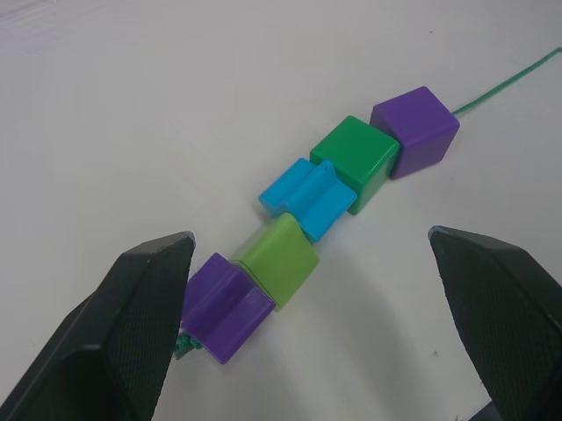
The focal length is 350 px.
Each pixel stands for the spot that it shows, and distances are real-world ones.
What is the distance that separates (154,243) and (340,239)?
9.7 cm

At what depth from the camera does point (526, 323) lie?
0.06m

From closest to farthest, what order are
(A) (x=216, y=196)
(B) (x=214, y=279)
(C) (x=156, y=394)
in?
1. (C) (x=156, y=394)
2. (B) (x=214, y=279)
3. (A) (x=216, y=196)

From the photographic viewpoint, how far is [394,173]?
0.18 m

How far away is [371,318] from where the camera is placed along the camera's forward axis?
5.80 inches

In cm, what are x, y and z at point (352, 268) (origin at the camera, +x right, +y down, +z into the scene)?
(3.3, 2.7, 15.9)

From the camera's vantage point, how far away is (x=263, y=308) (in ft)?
0.45

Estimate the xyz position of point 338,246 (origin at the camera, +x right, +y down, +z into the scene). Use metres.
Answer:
(0.027, 0.018, 0.166)

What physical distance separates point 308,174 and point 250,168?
0.144 feet

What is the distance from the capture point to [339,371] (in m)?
0.14

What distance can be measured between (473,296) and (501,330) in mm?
11

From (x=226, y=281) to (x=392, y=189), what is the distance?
0.326ft

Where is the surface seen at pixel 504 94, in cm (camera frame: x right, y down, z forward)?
(13.1, -6.7, 20.0)

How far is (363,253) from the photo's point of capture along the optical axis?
16.3 centimetres

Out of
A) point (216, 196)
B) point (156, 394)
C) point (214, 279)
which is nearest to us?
point (156, 394)

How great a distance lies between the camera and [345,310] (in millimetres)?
150

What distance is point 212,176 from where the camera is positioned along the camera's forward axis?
0.19m

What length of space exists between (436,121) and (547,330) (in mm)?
126

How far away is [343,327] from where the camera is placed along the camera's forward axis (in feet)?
0.48

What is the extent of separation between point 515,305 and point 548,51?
22.7cm

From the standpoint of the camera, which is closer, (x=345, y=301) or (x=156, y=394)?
(x=156, y=394)

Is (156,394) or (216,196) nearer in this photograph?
(156,394)

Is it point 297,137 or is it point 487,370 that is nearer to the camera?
point 487,370
